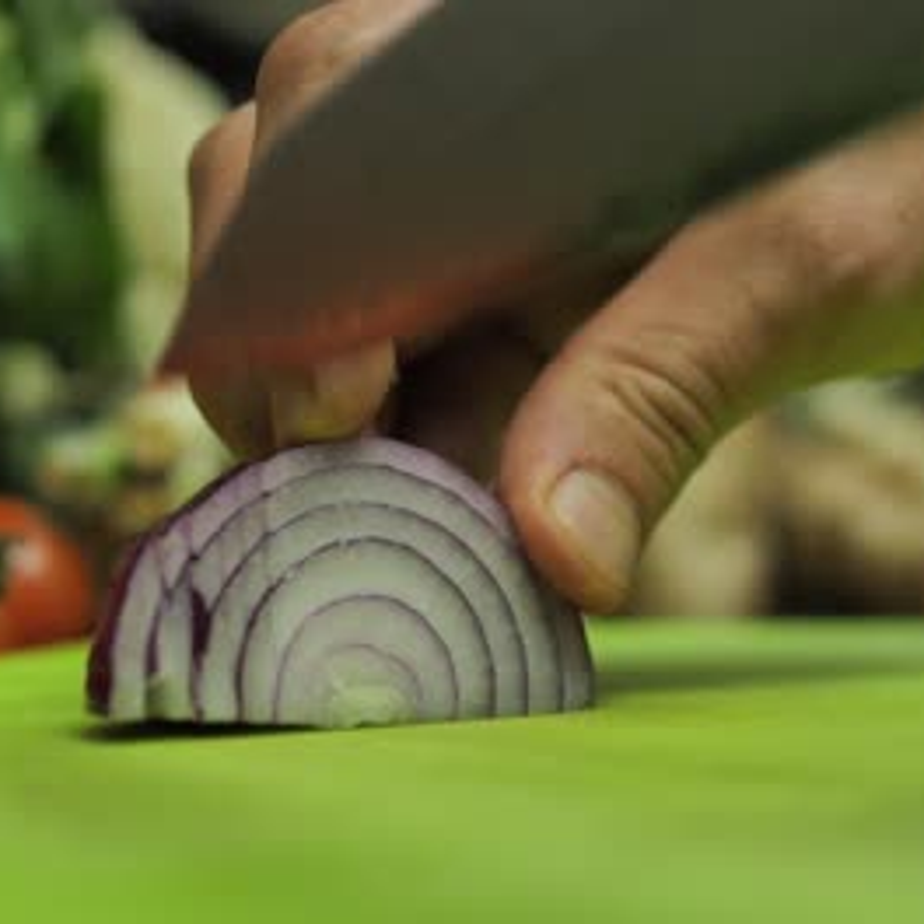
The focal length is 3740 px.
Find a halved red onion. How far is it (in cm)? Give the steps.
Pixel: (337, 603)
Edge pixels: (110, 607), (561, 600)
Size in pixels = √((561 − 110)² + (607 − 600)²) = 451 px
True size ≈ 6.8 cm
Distance = focal length × true size ÷ size in pixels = 3740 × 6.8 ÷ 451 = 56.4 cm
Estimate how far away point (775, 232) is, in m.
0.597
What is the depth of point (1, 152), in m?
1.133
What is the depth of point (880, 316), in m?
0.615
